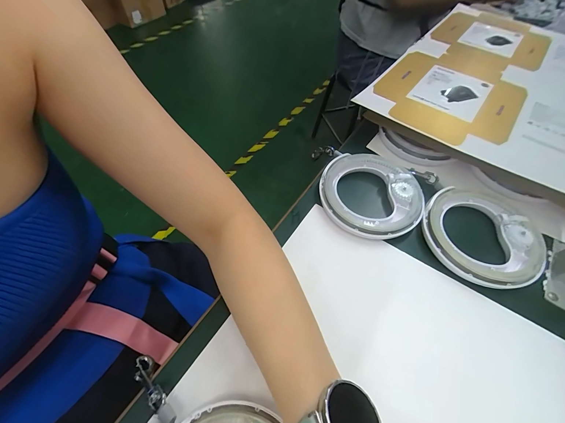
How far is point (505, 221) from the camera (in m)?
0.303
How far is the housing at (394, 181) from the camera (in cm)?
34.8
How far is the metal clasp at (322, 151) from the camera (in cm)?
41.1
